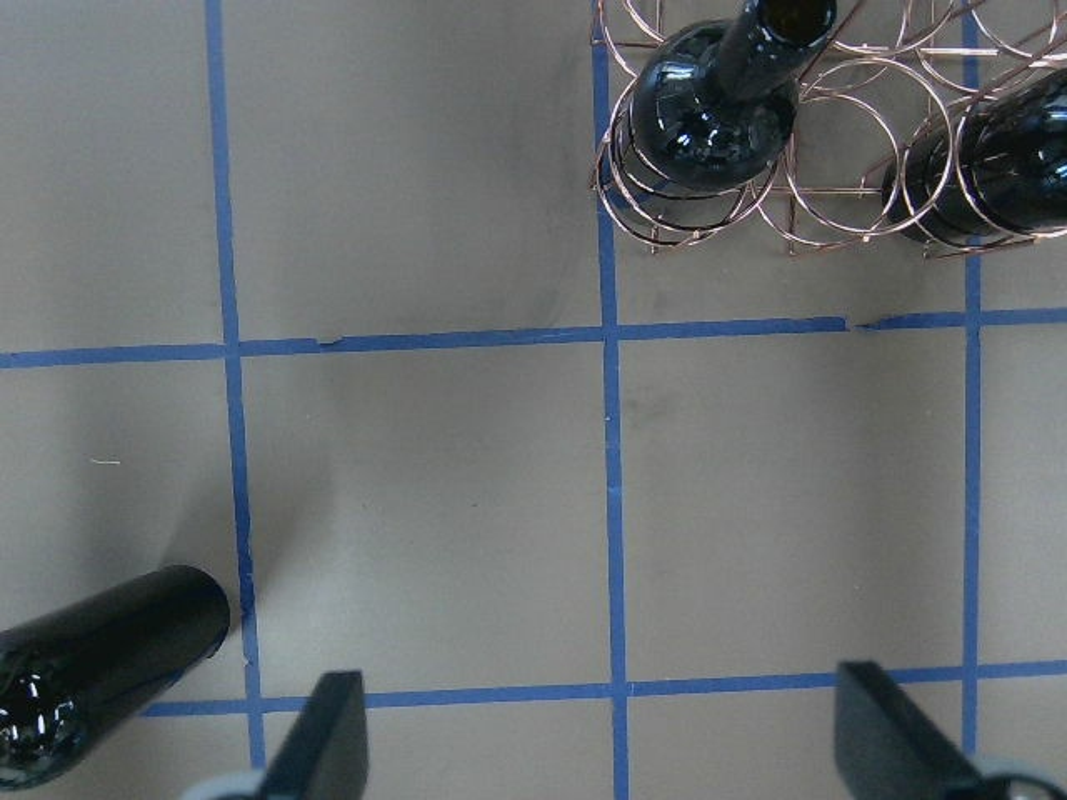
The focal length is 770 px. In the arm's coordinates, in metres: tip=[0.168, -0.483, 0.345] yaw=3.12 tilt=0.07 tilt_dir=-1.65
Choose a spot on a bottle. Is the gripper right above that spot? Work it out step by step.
Bottle: pixel (84, 665)
Spot straight below the gripper: (556, 478)
Gap right in the picture ≈ -0.228 m
Gap up in the picture ≈ -0.068 m
Picture right, in the arm's axes = (cos(yaw), sin(yaw)) = (cos(3.12), sin(3.12)) = (-1.000, 0.022)
Picture up, in the arm's axes = (-sin(yaw), cos(yaw)) = (-0.022, -1.000)
Move = gap right * picture right + gap up * picture up = -0.228 * (-1.000, 0.022) + (-0.068) * (-0.022, -1.000) = (0.229, 0.063) m
Goal = tip + move = (0.168, -0.483) + (0.229, 0.063) = (0.397, -0.420) m
Length of the move = sqrt(0.229^2 + 0.063^2) = 0.238 m
Lined up (within 0.02 m)? 0.238 >= 0.02, so no
